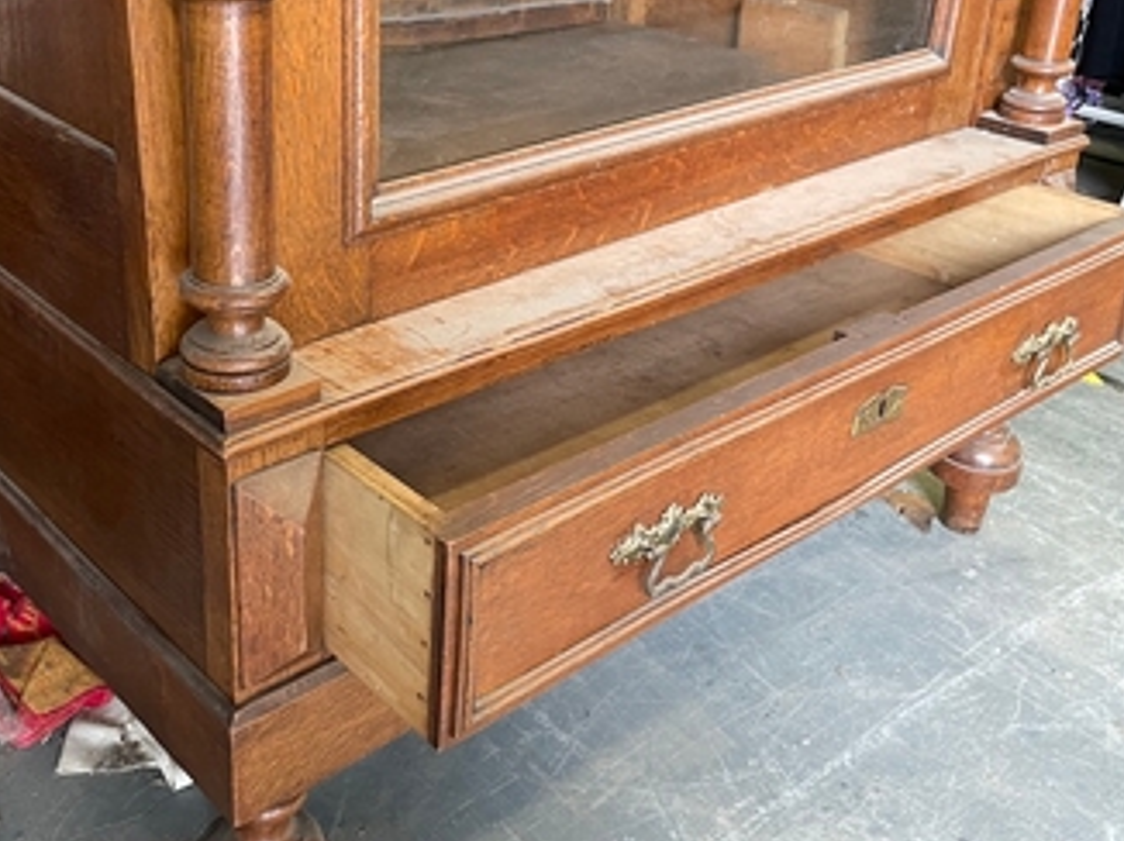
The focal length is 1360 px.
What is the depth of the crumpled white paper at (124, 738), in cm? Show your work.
Edge pixels: (56, 762), (192, 781)
Physical size: about 10.9 cm
Apparent size = sqrt((192 - 56)^2 + (781 - 762)^2) = 137 px
Depth = focal length * physical size / apparent size = 1360 * 10.9 / 137 = 108.2 cm
